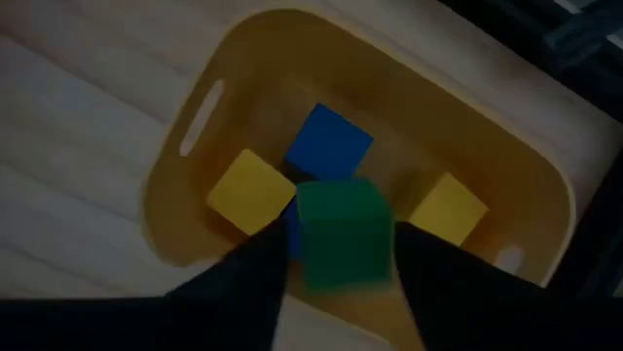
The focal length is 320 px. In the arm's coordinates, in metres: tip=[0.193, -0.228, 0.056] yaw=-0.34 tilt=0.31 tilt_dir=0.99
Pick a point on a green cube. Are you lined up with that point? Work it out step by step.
Green cube: at (343, 232)
Going straight down, the gripper lands at: (344, 231)
Error right in the image ≈ -0.001 m
Error up in the image ≈ 0.000 m
Image right, in the arm's axes = (cos(yaw), sin(yaw)) = (cos(-0.34), sin(-0.34)) = (0.943, -0.333)
Image up, in the arm's axes = (-sin(yaw), cos(yaw)) = (0.333, 0.943)
Move = error right × image right + error up × image up = -0.001 × (0.943, -0.333) + 0.000 × (0.333, 0.943) = (-0.001, 0.000) m
Target = tip + move = (0.193, -0.228) + (-0.001, 0.000) = (0.192, -0.228) m
Distance to move = √((-0.001)² + 0.000²) = 0.001 m
Lined up (within 0.02 m)? 0.001 < 0.02, so yes
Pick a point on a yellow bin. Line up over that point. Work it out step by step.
Yellow bin: at (506, 175)
Going straight down, the gripper lands at: (344, 231)
Error right in the image ≈ 0.078 m
Error up in the image ≈ 0.017 m
Image right, in the arm's axes = (cos(yaw), sin(yaw)) = (cos(-0.34), sin(-0.34)) = (0.943, -0.333)
Image up, in the arm's axes = (-sin(yaw), cos(yaw)) = (0.333, 0.943)
Move = error right × image right + error up × image up = 0.078 × (0.943, -0.333) + 0.017 × (0.333, 0.943) = (0.079, -0.010) m
Target = tip + move = (0.193, -0.228) + (0.079, -0.010) = (0.272, -0.238) m
Distance to move = √(0.079² + (-0.010)²) = 0.080 m
Lined up to begin with (within 0.02 m)? 0.080 ≥ 0.02, so no
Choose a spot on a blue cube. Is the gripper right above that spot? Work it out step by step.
Blue cube: at (329, 144)
Going straight down, the gripper lands at: (344, 231)
Error right in the image ≈ -0.001 m
Error up in the image ≈ 0.030 m
Image right, in the arm's axes = (cos(yaw), sin(yaw)) = (cos(-0.34), sin(-0.34)) = (0.943, -0.333)
Image up, in the arm's axes = (-sin(yaw), cos(yaw)) = (0.333, 0.943)
Move = error right × image right + error up × image up = -0.001 × (0.943, -0.333) + 0.030 × (0.333, 0.943) = (0.009, 0.029) m
Target = tip + move = (0.193, -0.228) + (0.009, 0.029) = (0.202, -0.199) m
Distance to move = √(0.009² + 0.029²) = 0.030 m
Lined up (within 0.02 m)? 0.030 ≥ 0.02, so no
